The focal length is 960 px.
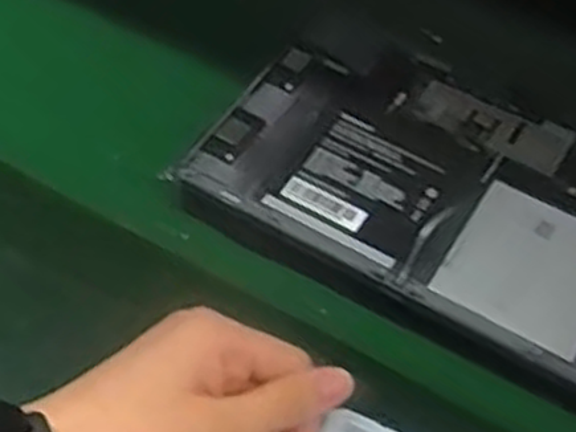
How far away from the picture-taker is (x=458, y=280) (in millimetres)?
467

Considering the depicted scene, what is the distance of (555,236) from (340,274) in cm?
11.0

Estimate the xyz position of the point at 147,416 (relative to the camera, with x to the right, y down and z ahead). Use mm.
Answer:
(-53, 76, 356)

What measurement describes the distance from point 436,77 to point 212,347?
247 millimetres

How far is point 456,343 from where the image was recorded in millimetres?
456

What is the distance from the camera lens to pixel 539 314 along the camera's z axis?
459mm

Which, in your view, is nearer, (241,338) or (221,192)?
(241,338)

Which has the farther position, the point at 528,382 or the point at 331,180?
the point at 331,180

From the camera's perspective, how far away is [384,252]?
471 millimetres

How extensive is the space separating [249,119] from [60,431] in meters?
0.224

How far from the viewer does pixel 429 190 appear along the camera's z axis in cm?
50.2

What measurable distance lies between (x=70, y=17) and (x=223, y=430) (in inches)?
12.86

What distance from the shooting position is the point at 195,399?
1.192 ft

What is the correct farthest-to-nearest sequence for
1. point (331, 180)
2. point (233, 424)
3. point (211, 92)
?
point (211, 92) > point (331, 180) > point (233, 424)

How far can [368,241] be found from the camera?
1.559 ft

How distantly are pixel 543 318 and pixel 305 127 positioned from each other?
0.521 ft

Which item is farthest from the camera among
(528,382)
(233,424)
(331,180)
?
(331,180)

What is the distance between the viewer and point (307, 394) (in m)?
0.384

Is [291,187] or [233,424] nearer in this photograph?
[233,424]

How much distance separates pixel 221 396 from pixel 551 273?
0.190 meters

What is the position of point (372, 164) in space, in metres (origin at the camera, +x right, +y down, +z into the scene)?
(0.044, -0.027, 0.509)

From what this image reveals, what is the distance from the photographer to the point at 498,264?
1.561ft

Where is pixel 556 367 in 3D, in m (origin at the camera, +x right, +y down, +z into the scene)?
(0.122, 0.069, 0.445)
